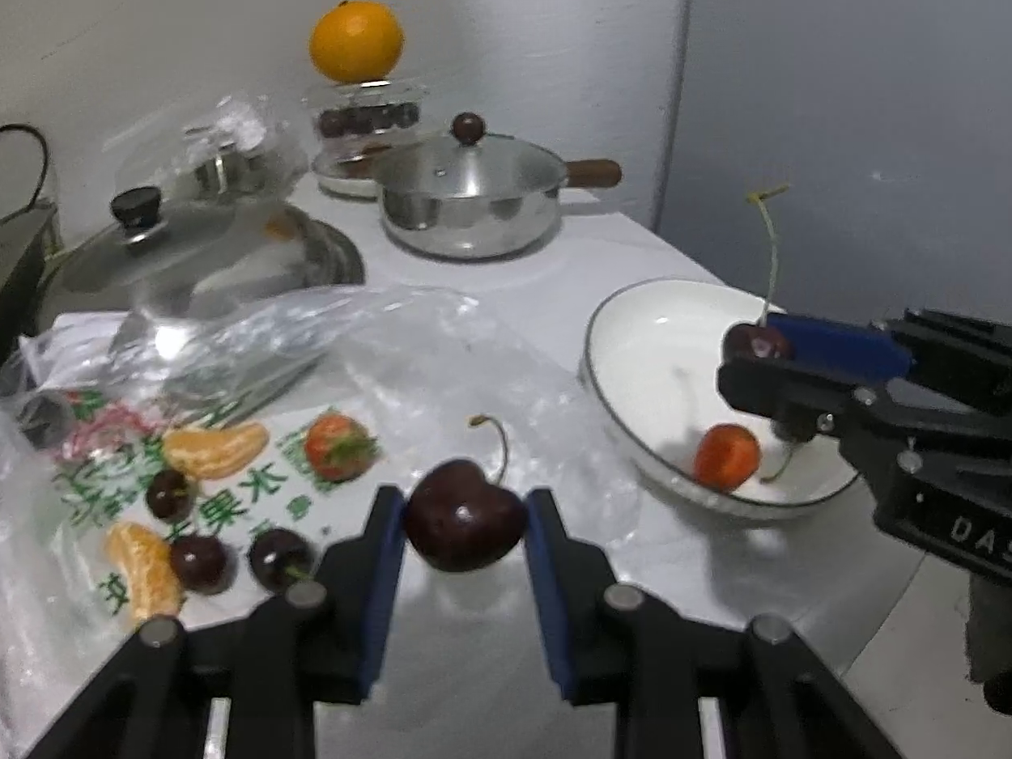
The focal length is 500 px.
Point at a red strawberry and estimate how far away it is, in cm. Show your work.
Pixel: (340, 450)
Endpoints: (312, 423), (363, 473)
Apparent size = √((363 - 312)² + (473 - 423)²) = 71 px
Actual size ≈ 3.4 cm
Depth = focal length × actual size / apparent size = 500 × 3.4 / 71 = 23.9 cm
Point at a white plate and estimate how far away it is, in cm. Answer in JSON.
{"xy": [655, 337], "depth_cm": 31.0}
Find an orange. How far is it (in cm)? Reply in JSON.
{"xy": [358, 40], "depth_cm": 38.0}
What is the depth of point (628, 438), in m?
0.219
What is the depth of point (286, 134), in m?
0.511
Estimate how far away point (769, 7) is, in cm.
33.3
